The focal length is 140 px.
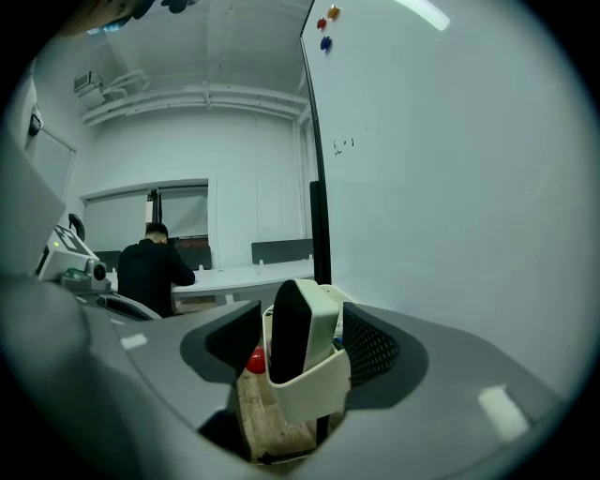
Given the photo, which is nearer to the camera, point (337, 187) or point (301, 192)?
point (337, 187)

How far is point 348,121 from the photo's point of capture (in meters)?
0.131

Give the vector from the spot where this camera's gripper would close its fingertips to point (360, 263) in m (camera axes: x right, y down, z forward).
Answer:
(0.070, -0.025, 0.033)

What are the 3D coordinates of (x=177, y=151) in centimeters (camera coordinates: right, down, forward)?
(-147.6, -104.0, 124.1)

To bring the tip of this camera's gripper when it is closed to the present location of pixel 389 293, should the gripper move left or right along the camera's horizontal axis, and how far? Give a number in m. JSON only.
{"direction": "right", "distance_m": 0.081}

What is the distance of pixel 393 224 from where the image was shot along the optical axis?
0.097 meters

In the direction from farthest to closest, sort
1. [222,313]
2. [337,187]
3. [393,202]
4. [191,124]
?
[191,124] → [337,187] → [393,202] → [222,313]

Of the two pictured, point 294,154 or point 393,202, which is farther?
point 294,154

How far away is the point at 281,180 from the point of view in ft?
5.593

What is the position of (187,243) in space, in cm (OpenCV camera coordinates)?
(-143.3, 7.8, 153.0)

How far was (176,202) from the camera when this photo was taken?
4.692 ft

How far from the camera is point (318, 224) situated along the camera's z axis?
0.223 metres

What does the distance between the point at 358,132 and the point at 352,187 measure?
58mm

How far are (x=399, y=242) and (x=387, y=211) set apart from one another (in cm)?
2.6

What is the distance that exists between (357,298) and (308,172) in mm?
1929

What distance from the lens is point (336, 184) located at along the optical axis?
0.577 ft

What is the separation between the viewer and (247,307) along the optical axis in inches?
3.13

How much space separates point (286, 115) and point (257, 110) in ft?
1.320

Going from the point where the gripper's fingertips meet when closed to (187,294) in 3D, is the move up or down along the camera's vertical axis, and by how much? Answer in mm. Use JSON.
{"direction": "down", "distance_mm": 337}

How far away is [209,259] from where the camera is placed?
1.329 m

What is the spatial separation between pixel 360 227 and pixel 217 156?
1.912m

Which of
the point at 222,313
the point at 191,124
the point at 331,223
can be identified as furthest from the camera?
the point at 191,124

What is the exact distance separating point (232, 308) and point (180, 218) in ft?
6.712

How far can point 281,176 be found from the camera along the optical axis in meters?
1.702

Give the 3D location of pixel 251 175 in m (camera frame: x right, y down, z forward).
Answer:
(-0.573, -0.736, 1.574)

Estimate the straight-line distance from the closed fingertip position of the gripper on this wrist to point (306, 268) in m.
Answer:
1.225

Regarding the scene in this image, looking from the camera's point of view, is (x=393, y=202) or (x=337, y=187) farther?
(x=337, y=187)
